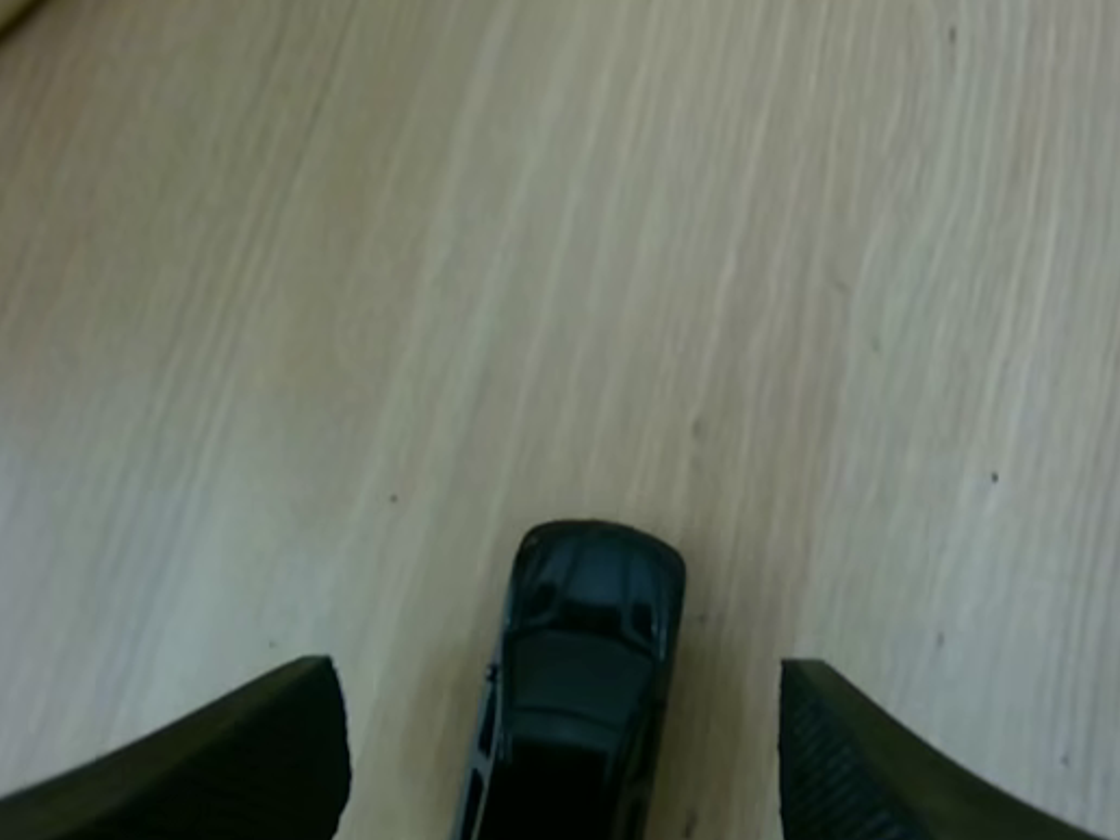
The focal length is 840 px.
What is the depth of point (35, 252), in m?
0.153
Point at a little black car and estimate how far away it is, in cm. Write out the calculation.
Pixel: (571, 773)
Edge pixels: (474, 738), (653, 768)
Size in pixels = √((653 - 474)² + (768 - 738)²) = 181 px
Physical size ≈ 2.6 cm
Depth = focal length · physical size / size in pixels = 840 · 2.6 / 181 = 12.1 cm
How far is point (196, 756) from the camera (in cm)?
8.3
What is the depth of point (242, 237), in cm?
15.4
